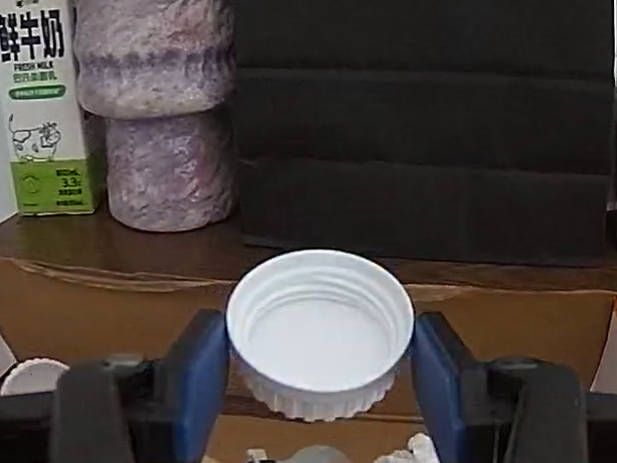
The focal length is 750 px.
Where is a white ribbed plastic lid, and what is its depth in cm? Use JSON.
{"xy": [319, 330], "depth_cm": 14.1}
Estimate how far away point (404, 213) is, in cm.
50.7
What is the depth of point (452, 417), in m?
0.096
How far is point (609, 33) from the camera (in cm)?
43.2
